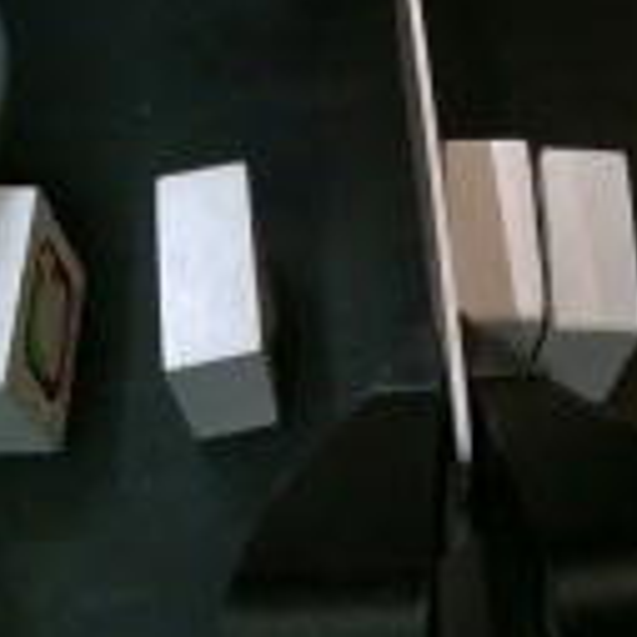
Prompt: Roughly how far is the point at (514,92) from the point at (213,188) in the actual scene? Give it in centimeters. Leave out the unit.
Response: 8.6

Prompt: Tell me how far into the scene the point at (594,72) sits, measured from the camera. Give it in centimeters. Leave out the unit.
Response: 20.0

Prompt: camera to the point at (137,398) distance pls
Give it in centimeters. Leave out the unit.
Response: 17.8

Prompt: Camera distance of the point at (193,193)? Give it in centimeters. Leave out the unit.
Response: 15.9

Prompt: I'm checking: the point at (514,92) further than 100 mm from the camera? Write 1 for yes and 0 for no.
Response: 1

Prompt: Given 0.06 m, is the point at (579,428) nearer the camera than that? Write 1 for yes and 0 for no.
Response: 0

